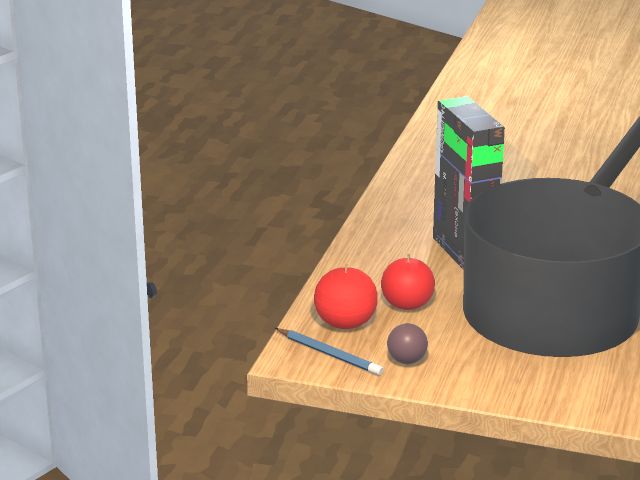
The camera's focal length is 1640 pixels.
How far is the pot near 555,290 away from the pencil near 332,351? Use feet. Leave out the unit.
0.8
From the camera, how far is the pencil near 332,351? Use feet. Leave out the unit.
5.7
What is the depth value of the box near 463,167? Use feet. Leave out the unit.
6.1
